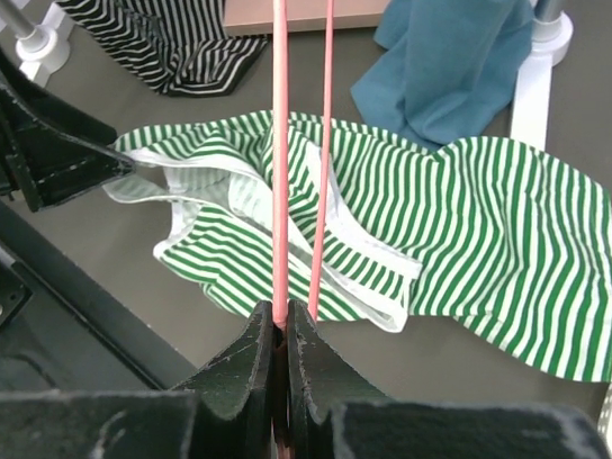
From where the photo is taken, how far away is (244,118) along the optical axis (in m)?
0.427

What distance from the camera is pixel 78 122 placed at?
387mm

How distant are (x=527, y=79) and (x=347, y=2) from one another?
197mm

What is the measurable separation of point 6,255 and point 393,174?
423mm

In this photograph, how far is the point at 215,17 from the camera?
51.1 cm

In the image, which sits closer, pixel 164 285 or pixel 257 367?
pixel 257 367

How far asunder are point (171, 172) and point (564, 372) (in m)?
0.361

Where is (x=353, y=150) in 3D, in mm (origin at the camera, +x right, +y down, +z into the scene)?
(43, -71, 402)

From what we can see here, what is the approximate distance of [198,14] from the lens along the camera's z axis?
0.509m

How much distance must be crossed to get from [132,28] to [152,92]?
0.313 feet

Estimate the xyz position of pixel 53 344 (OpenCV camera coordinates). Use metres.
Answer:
(-0.253, 0.115, 0.426)

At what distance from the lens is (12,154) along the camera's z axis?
301 millimetres

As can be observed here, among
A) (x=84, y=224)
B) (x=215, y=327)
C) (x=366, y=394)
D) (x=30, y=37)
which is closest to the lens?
(x=366, y=394)

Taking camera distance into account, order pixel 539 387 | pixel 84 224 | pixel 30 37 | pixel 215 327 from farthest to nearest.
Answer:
pixel 30 37, pixel 84 224, pixel 215 327, pixel 539 387

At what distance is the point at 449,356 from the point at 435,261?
8.5cm

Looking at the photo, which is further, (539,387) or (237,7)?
(237,7)

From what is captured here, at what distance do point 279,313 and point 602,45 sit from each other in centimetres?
48.4

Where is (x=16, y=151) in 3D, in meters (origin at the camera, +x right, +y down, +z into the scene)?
(-0.201, -0.054, 0.300)

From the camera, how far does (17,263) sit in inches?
18.46

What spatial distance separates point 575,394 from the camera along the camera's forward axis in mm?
341

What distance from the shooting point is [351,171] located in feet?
1.308

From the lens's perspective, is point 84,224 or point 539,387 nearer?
point 539,387

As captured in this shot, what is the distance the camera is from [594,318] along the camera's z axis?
1.012 feet
